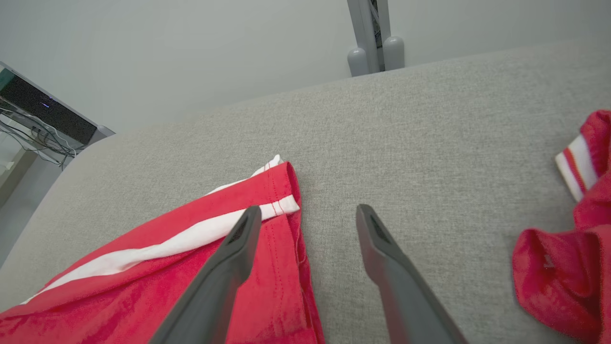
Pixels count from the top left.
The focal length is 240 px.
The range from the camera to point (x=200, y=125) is 32.8 cm.
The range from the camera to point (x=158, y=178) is 28.5 cm.
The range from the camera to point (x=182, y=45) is 53.9 cm.
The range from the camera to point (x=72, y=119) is 127.6 cm.
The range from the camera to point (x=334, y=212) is 17.0 cm.
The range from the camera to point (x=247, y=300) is 14.1 cm.
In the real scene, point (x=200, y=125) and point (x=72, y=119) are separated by 153.1 cm, point to point.
